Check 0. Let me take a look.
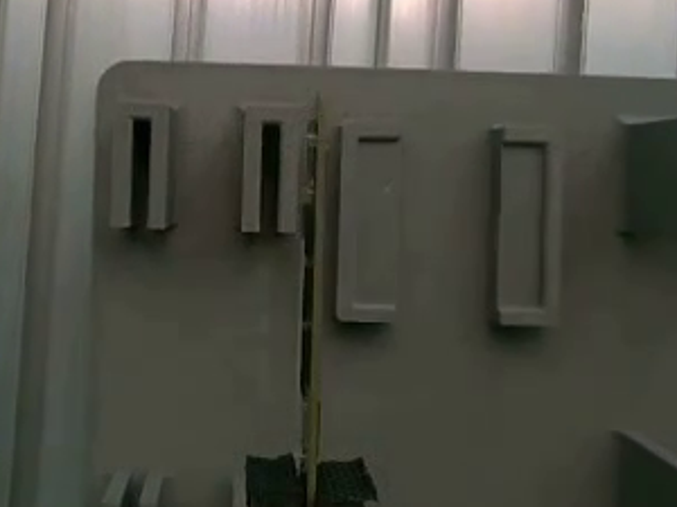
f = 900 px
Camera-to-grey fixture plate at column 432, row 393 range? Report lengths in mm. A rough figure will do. About 279 mm
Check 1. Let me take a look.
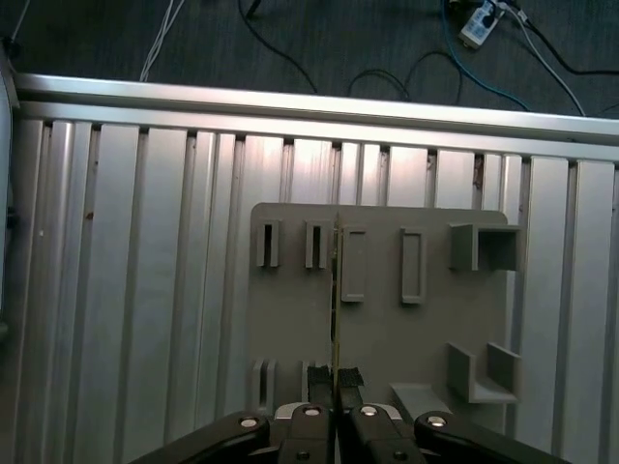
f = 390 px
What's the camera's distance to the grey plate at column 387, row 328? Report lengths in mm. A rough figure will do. About 304 mm
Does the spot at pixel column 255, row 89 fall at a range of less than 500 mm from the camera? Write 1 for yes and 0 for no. 0
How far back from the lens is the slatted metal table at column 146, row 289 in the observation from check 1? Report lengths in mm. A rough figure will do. About 309 mm
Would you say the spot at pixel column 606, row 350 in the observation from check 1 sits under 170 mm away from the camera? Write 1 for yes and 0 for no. 0
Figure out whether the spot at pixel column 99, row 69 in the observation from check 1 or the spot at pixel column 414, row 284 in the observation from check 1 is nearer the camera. The spot at pixel column 414, row 284 in the observation from check 1
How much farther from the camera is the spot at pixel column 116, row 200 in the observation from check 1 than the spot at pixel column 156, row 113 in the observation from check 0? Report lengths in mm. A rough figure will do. 72 mm
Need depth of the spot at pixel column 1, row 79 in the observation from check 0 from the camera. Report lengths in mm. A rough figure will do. About 264 mm
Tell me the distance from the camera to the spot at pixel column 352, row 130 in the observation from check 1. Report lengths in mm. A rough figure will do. About 315 mm
